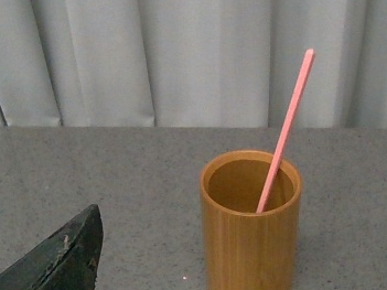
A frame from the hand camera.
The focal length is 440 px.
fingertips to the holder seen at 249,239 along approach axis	0.166 m
